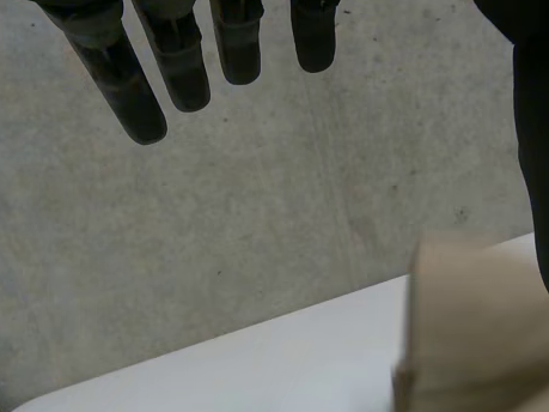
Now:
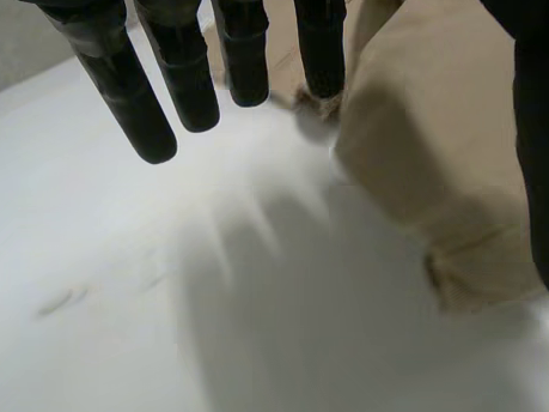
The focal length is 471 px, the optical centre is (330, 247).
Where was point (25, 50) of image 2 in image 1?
[124, 345]
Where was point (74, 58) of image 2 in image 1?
[163, 354]
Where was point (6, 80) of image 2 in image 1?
[99, 368]
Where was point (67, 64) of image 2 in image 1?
[156, 360]
